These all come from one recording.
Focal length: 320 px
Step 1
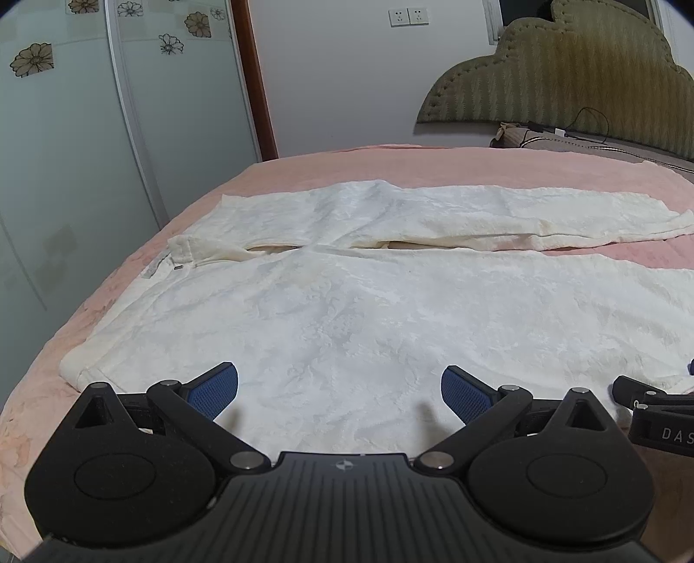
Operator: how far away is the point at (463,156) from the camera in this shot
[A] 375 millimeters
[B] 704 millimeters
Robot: [B] 704 millimeters
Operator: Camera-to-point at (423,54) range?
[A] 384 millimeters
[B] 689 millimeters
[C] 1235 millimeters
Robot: [C] 1235 millimeters
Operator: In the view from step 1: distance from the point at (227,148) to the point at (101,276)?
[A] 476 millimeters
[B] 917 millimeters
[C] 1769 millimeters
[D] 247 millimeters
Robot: [B] 917 millimeters
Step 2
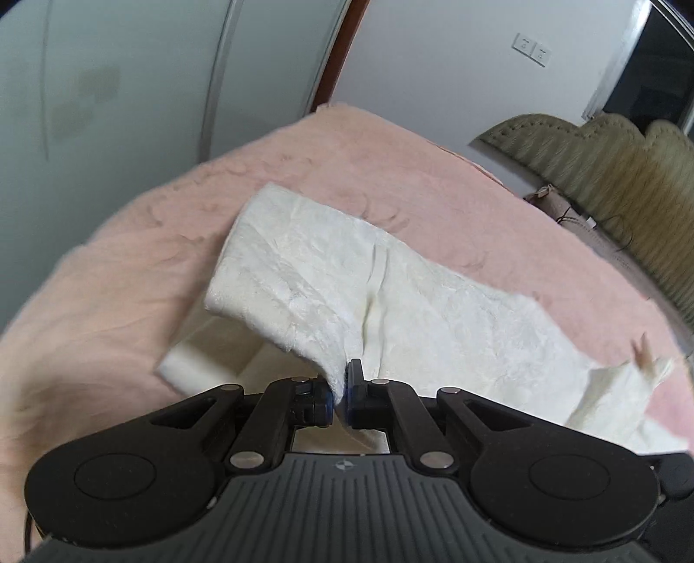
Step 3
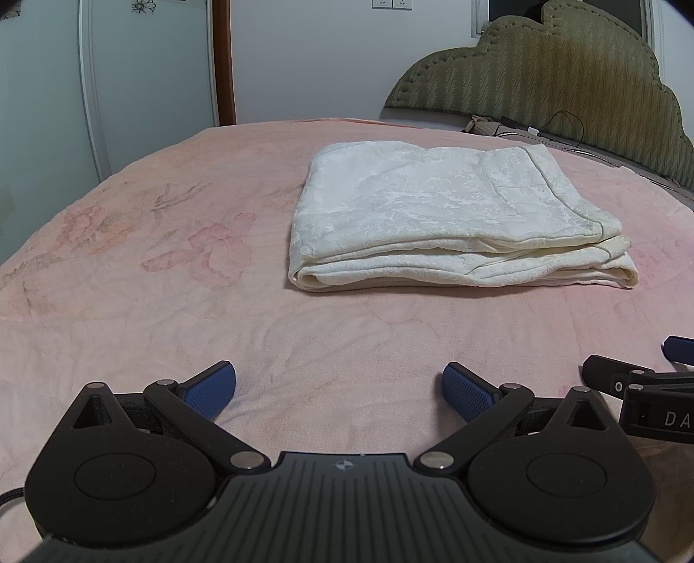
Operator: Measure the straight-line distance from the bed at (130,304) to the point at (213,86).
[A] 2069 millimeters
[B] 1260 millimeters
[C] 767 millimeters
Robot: [B] 1260 millimeters
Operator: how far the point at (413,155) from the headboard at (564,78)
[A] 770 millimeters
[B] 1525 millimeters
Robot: [B] 1525 millimeters
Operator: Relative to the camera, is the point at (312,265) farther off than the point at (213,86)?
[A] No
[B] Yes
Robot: [A] No
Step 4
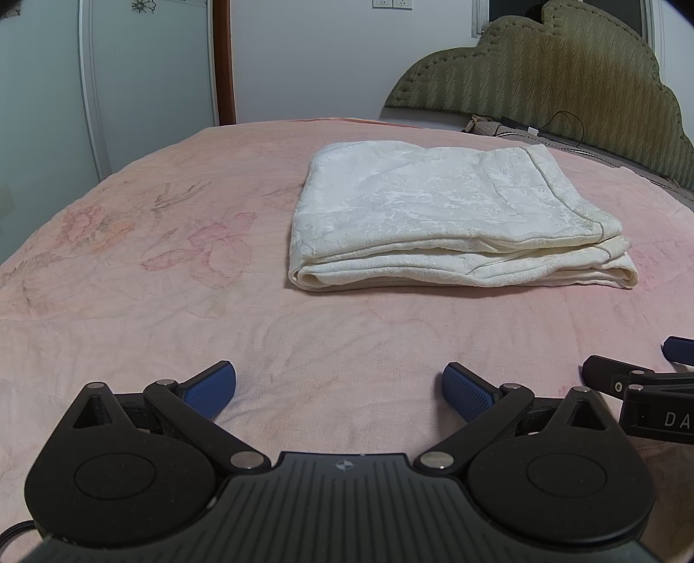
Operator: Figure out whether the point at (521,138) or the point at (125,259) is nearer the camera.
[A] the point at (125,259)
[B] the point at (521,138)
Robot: [A] the point at (125,259)
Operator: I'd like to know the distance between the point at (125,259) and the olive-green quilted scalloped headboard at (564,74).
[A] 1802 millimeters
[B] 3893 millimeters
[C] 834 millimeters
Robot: [A] 1802 millimeters
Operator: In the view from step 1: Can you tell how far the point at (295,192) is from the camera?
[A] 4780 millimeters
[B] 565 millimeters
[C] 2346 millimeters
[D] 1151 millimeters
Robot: [B] 565 millimeters
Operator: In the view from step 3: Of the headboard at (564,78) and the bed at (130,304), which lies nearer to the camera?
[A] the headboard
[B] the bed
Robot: [B] the bed
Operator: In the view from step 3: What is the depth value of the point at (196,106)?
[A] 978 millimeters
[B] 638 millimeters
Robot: [A] 978 millimeters
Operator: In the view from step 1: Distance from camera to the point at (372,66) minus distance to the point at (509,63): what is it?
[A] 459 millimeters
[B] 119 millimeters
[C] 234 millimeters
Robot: [C] 234 millimeters
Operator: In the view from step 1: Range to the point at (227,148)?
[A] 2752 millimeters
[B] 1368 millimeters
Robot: [B] 1368 millimeters
